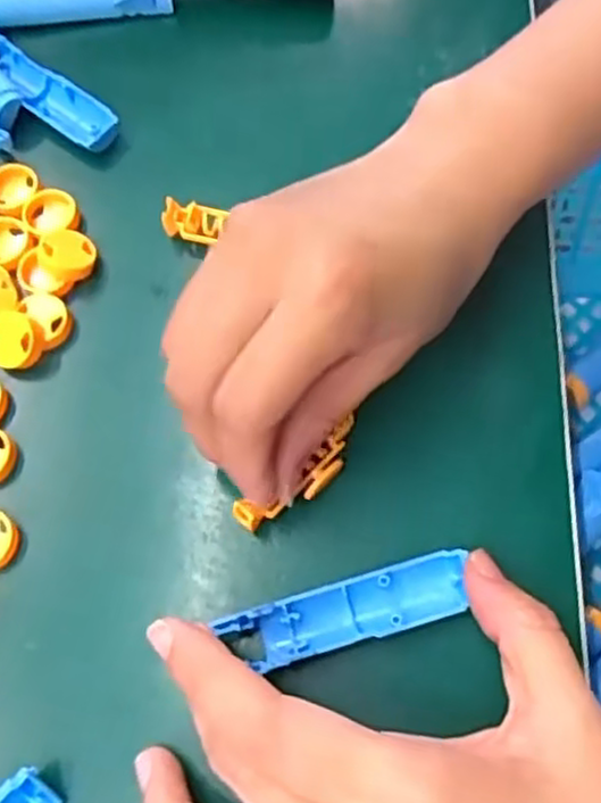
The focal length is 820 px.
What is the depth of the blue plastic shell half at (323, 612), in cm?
24.2
